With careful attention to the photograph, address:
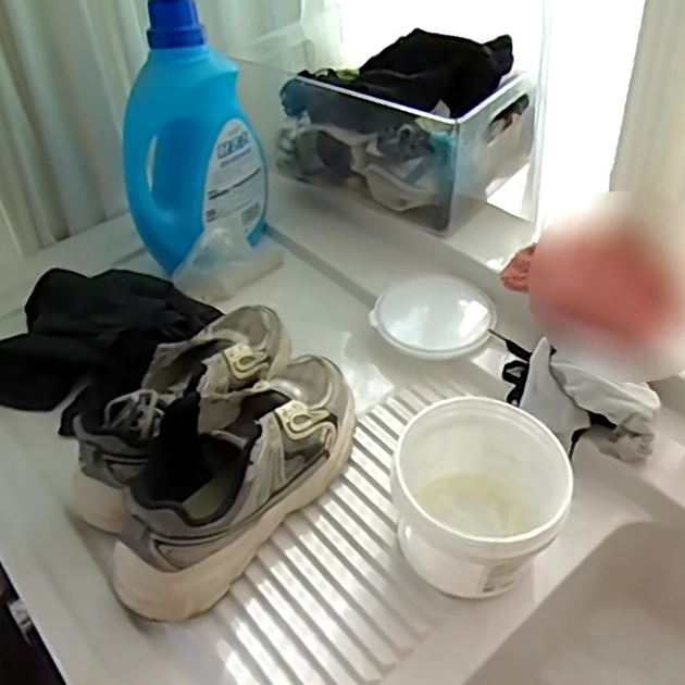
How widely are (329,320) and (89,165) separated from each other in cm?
38.3

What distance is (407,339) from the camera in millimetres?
710

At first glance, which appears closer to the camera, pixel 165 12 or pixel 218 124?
pixel 165 12

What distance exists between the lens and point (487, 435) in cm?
57.6

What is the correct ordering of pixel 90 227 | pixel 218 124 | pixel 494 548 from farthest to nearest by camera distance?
1. pixel 90 227
2. pixel 218 124
3. pixel 494 548

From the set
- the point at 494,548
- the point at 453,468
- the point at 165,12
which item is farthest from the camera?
the point at 165,12

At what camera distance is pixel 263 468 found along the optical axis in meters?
0.51

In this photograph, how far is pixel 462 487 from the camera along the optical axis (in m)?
0.58

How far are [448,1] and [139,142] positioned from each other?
588 millimetres

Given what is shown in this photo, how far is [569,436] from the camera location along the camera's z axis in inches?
23.80

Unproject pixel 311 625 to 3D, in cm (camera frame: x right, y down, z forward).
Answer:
(-2.3, 20.8, 50.5)

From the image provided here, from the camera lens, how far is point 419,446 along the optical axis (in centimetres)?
54.2

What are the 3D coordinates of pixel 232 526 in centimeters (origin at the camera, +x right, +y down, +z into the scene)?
(-7.9, 13.2, 49.5)

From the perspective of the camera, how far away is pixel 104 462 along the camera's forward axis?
536mm

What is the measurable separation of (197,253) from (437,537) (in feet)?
1.45

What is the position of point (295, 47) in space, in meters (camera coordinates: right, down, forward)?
(-0.065, -0.408, 0.952)

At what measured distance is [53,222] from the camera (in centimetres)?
93.5

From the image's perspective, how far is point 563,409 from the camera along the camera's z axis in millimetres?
599

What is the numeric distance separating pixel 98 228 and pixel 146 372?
42.2 cm

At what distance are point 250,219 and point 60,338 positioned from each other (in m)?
0.27

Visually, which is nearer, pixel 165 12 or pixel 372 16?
pixel 165 12

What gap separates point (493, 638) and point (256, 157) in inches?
22.75

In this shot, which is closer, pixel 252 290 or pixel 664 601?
pixel 664 601
